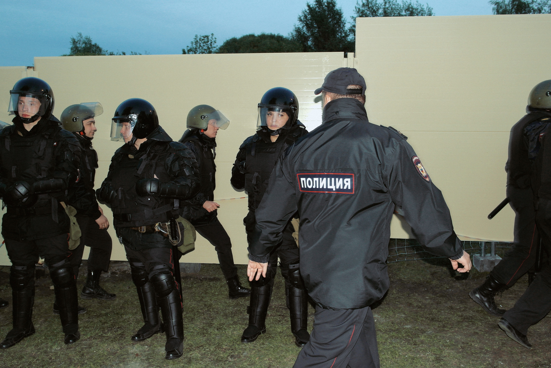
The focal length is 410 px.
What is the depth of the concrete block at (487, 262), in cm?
523.0
